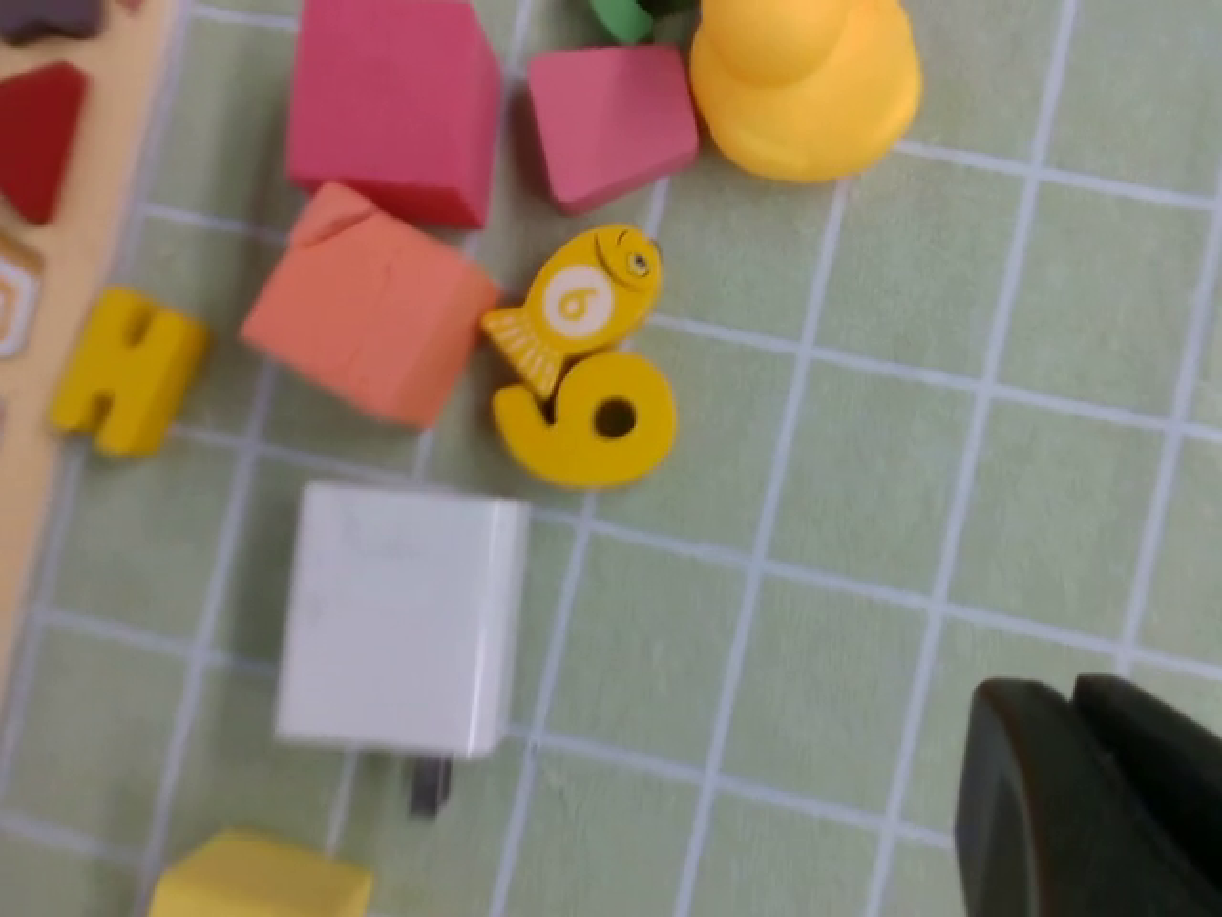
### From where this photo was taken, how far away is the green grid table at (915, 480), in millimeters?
Close to 260 millimeters.

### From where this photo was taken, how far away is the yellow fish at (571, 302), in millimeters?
Close to 254 millimeters.

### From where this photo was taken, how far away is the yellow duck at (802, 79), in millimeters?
Close to 235 millimeters.

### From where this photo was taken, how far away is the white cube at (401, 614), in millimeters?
Close to 240 millimeters.

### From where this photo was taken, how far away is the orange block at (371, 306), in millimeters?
Close to 233 millimeters.

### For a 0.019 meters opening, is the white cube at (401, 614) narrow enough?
No

